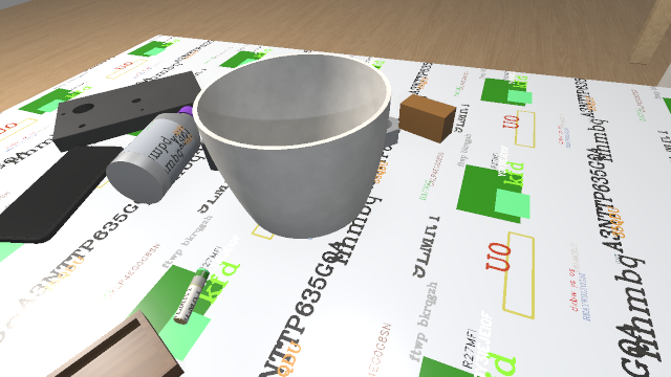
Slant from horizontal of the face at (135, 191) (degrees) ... 90
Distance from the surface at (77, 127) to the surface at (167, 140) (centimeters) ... 18
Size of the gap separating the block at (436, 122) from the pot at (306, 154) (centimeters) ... 8
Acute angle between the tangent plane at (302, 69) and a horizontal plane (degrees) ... 87
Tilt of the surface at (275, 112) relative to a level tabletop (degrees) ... 81
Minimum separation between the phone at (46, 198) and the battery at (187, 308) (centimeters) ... 16
